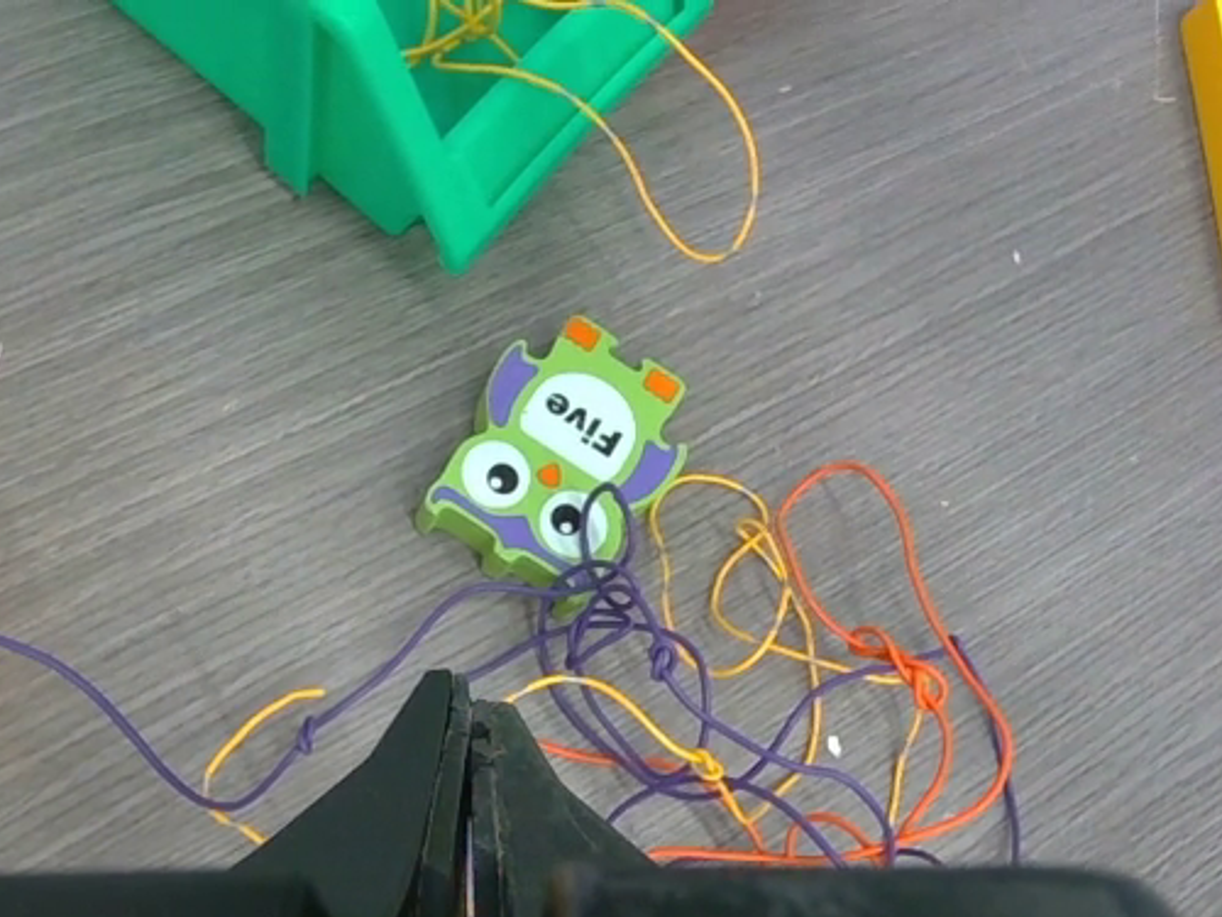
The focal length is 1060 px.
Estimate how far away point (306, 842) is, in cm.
8.9
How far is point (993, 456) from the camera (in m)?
0.32
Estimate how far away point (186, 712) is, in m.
0.26
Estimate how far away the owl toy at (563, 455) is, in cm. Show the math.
Real size ≈ 6.7 cm
Endpoints: (489, 574), (622, 363)
Size in pixels = √((622 - 489)² + (574 - 363)²) = 249 px
Depth = focal length · real size / size in pixels = 1060 · 6.7 / 249 = 28.5 cm
